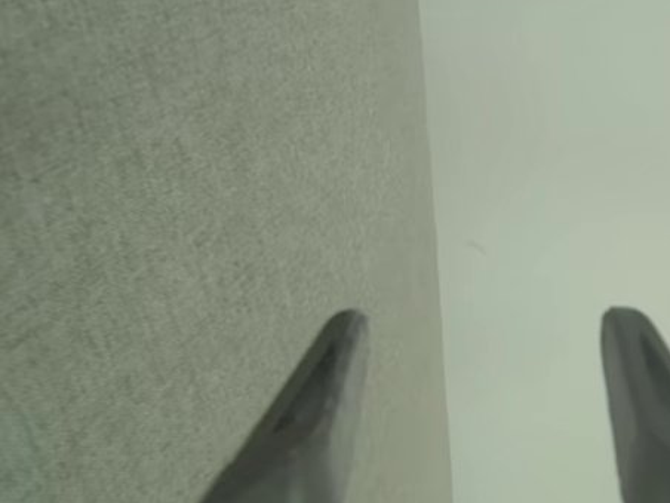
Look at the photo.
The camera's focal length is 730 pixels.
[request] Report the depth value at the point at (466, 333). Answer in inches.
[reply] I'd say 27.6 in.
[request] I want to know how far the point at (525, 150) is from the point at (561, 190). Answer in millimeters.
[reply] 48 mm or so.
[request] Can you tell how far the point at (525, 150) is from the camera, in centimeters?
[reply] Maybe 59.1 cm.
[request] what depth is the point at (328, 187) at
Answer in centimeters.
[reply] The camera is 25.6 cm from the point at (328, 187).
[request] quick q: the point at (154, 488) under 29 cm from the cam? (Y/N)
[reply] Y
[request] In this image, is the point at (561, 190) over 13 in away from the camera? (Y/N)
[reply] Y
